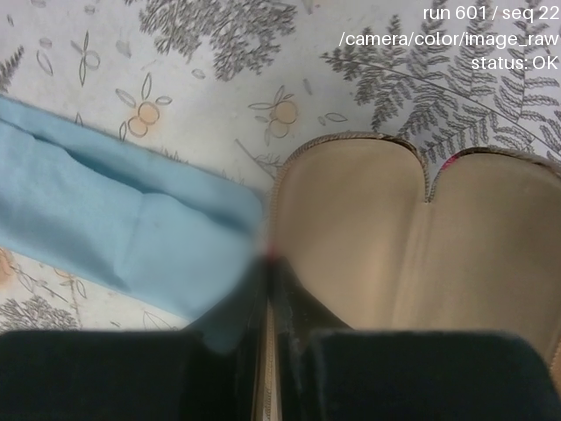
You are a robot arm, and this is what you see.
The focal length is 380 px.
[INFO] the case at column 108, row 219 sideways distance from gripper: Left: 8 cm.
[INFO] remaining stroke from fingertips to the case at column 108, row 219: 3 cm.
